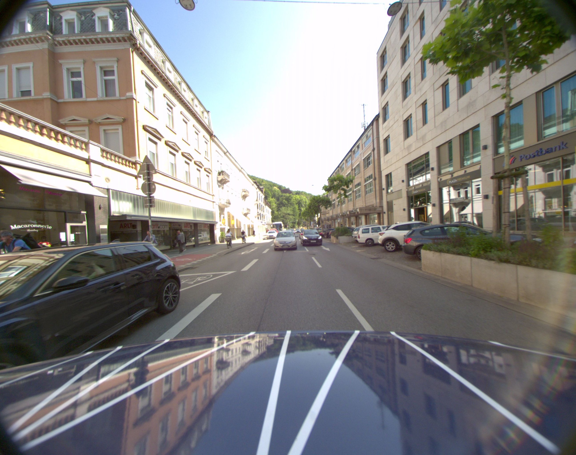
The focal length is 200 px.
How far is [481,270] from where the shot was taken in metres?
4.66

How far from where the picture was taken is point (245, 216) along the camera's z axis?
41531mm

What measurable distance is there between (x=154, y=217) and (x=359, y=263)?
1432 cm

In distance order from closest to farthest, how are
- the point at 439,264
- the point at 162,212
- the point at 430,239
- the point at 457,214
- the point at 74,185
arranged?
1. the point at 439,264
2. the point at 430,239
3. the point at 74,185
4. the point at 162,212
5. the point at 457,214

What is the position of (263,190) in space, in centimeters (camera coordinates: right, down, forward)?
(-987, -1496, 7766)

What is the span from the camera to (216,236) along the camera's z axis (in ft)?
87.3

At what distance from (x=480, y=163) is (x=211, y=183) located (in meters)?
26.7

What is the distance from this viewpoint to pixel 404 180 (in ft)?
76.2

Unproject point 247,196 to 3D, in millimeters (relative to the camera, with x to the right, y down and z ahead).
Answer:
(-9569, -7587, 46130)

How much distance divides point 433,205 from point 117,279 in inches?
891

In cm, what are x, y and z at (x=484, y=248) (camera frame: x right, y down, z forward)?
(467, 44, 485)

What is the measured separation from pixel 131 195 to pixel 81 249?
3.98 m

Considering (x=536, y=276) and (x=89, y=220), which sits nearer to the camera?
(x=536, y=276)

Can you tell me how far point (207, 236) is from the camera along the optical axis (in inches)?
949

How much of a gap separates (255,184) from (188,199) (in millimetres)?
38372

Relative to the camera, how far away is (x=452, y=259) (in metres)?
5.52

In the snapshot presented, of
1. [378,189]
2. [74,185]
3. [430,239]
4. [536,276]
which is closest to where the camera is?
[536,276]

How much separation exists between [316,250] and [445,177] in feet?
42.4

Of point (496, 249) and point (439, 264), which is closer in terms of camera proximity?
point (496, 249)

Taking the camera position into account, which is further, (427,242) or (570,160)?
(570,160)

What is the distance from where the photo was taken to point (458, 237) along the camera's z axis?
5.98 m

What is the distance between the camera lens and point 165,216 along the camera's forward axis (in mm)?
16124

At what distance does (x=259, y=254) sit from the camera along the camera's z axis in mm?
14084
